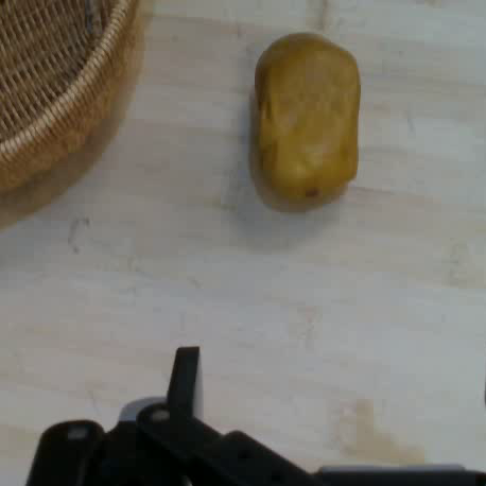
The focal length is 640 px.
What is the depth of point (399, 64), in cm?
38.5
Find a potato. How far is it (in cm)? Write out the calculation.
Location: (305, 118)
Endpoints: (307, 34), (307, 203)
Size in the image = 203 - 34 = 169 px
Physical size ~ 9.2 cm
Depth = focal length * physical size / size in the image = 640 * 9.2 / 169 = 34.8 cm
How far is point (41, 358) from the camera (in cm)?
36.6
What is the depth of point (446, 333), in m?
0.34
